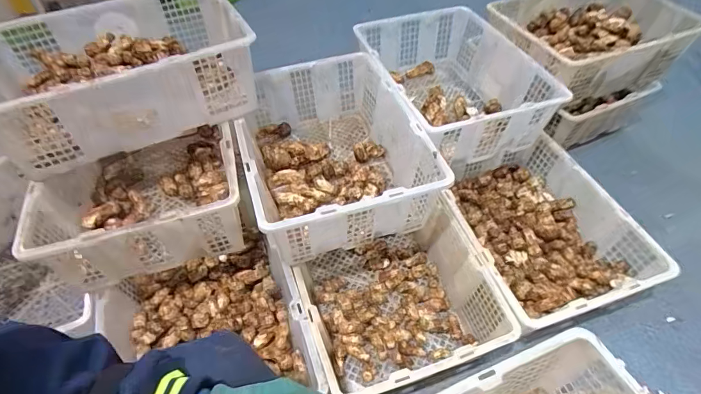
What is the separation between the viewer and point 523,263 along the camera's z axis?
881 mm

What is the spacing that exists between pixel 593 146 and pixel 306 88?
0.861 m

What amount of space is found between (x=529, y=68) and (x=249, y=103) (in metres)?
0.622

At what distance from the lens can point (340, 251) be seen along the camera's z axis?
95.8cm

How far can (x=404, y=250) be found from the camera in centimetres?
95.9

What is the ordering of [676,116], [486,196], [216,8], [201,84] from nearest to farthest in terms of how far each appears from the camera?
[201,84] → [216,8] → [486,196] → [676,116]

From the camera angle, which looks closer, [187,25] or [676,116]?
[187,25]

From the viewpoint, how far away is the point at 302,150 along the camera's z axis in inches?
34.33

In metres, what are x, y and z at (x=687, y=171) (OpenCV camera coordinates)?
(0.915, -0.071, 1.091)

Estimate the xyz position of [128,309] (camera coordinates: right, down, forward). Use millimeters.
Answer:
(-461, 234, 815)

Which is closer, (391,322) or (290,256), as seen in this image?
(290,256)

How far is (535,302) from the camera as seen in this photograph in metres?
0.817

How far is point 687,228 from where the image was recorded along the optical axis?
100.0 cm

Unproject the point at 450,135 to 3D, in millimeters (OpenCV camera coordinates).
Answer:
(203, -125, 806)

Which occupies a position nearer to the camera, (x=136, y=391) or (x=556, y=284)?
(x=136, y=391)

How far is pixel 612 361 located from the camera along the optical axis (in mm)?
502

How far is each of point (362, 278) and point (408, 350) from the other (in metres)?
0.188

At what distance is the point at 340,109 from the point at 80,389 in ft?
2.743

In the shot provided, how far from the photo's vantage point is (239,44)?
26.38 inches

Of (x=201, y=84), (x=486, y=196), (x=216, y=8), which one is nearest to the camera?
(x=201, y=84)

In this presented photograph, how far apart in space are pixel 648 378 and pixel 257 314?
0.779m

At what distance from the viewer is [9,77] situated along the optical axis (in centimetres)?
73.8

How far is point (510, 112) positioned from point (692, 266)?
1.969 ft
